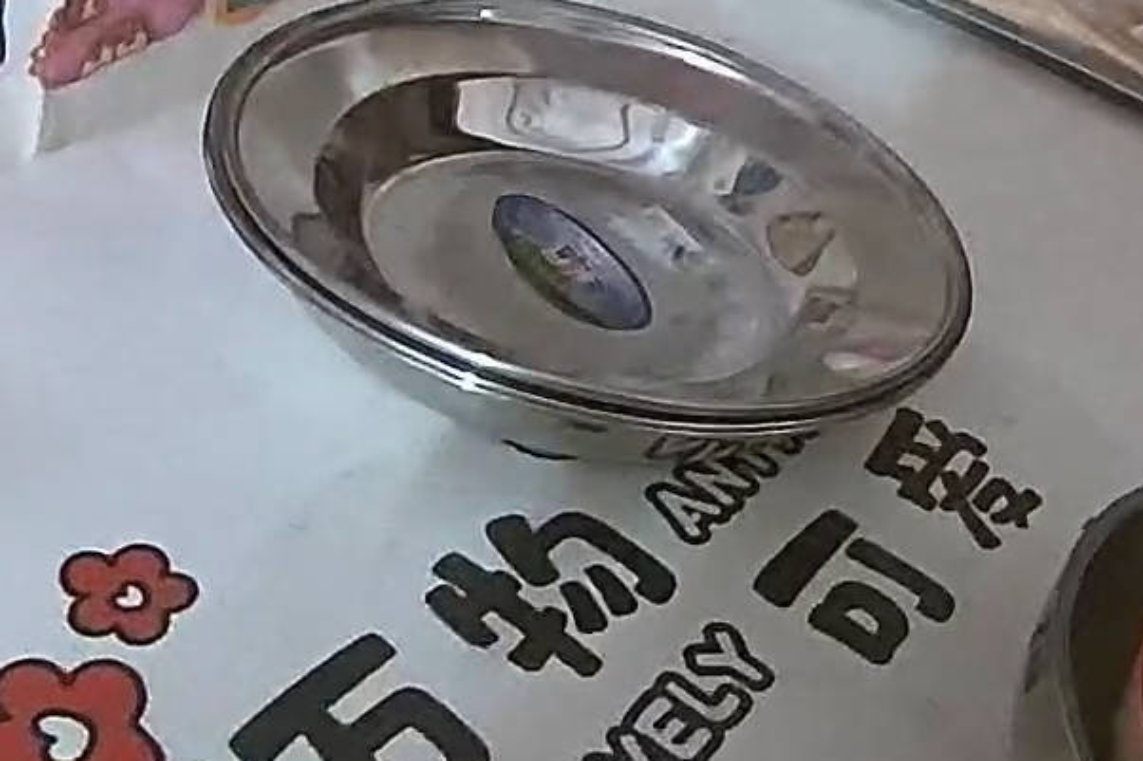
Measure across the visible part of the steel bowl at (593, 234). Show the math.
True span ≈ 15.8 cm
Edge pixels: (212, 104), (947, 359)
Apparent span = √((947 - 212)² + (359 - 104)²) = 778 px
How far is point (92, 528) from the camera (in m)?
0.225
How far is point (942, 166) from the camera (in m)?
0.422
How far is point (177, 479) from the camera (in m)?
0.240
